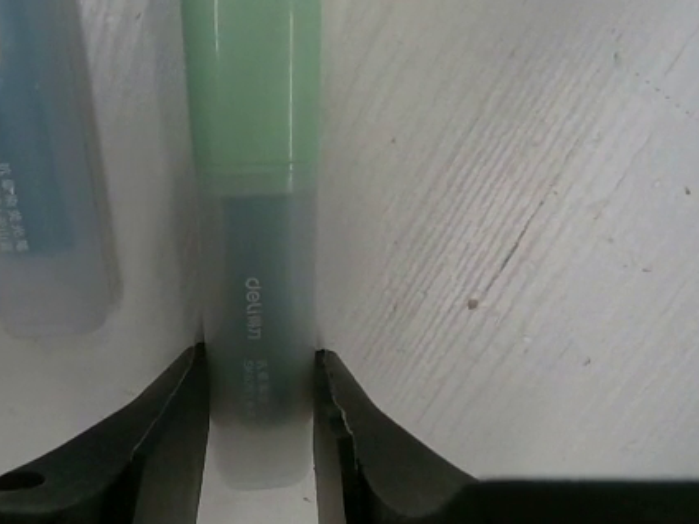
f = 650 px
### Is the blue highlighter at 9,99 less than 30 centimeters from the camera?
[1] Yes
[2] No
[1]

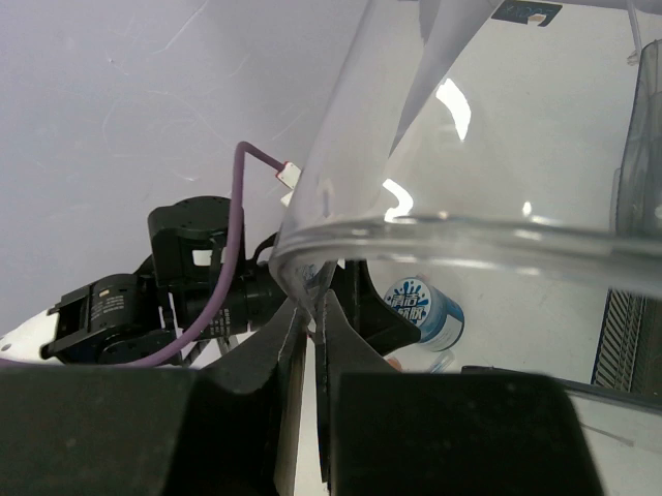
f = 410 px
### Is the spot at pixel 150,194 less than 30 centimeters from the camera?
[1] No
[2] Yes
[1]

